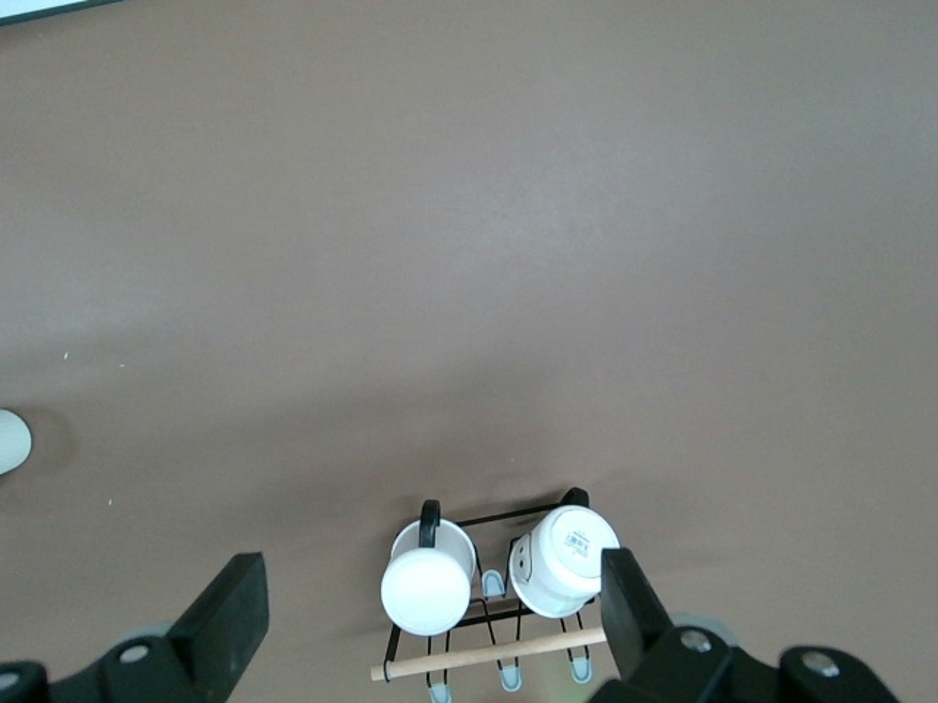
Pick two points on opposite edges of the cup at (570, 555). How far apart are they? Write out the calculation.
Real size ≈ 12.3 cm
Edge pixels: (521, 600), (606, 523)
Apparent size = √((606 − 521)² + (600 − 523)²) = 115 px
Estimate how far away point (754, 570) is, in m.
0.70
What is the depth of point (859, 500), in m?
0.69
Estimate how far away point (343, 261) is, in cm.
65.3
